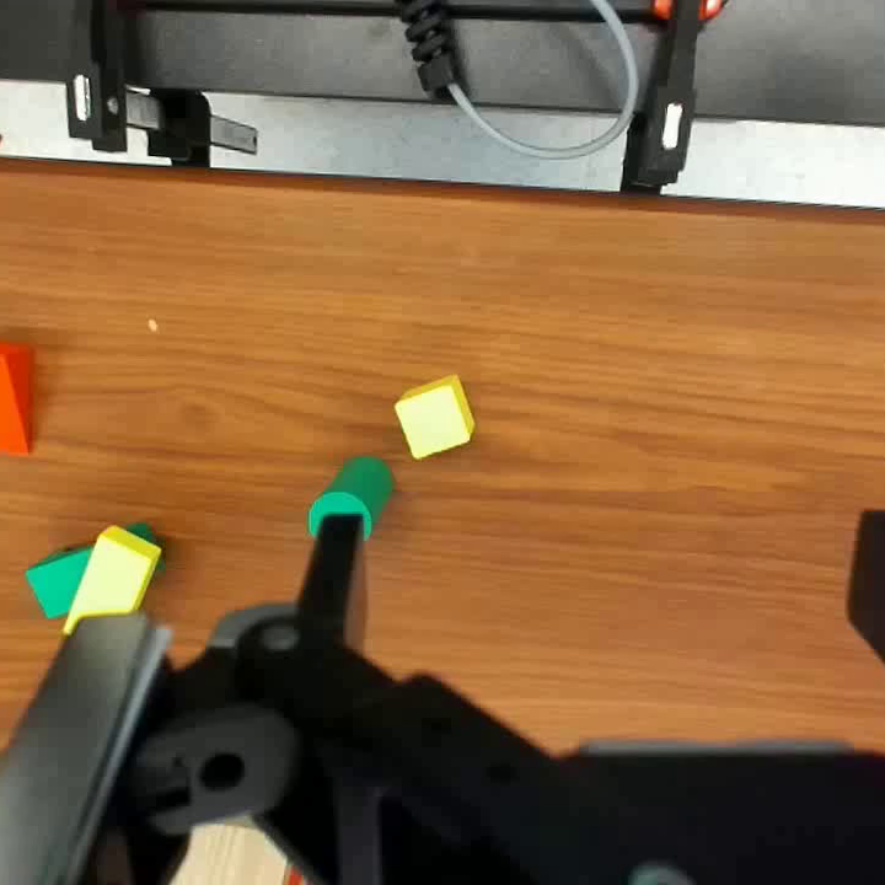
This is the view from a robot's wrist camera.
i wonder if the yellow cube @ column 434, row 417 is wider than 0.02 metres Yes
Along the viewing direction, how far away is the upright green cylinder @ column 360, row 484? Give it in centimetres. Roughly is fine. It's 43 centimetres away.
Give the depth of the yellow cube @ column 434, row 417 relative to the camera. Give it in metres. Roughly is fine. It's roughly 0.43 metres from the lens.
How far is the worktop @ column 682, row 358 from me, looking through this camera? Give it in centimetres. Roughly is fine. About 43 centimetres.
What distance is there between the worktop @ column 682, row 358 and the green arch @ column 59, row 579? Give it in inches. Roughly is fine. It comes to 13 inches.
